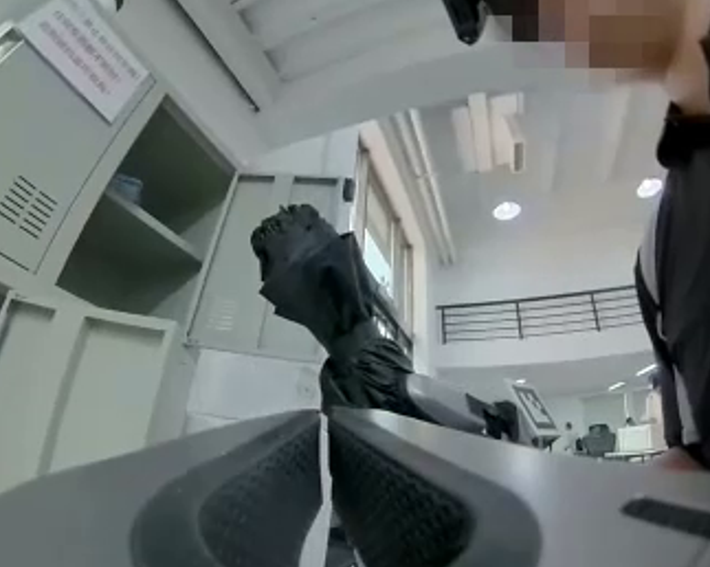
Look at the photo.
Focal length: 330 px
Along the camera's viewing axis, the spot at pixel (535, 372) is 603 cm out.
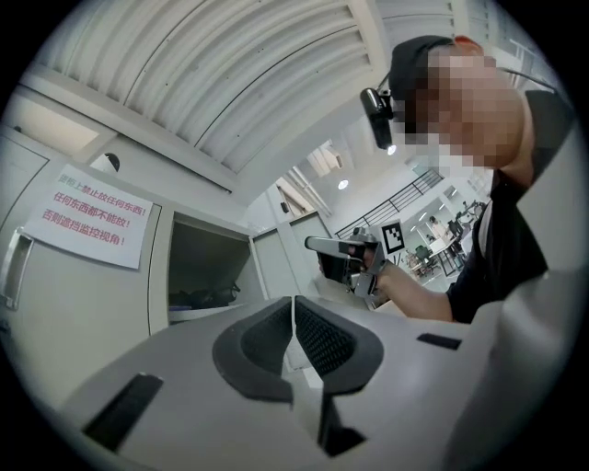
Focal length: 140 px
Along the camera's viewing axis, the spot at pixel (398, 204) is 545 cm out.
